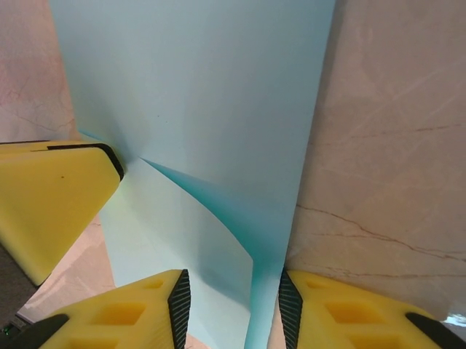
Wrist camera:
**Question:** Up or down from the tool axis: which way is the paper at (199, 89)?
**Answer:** Up

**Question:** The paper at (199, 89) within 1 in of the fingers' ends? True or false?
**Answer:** False

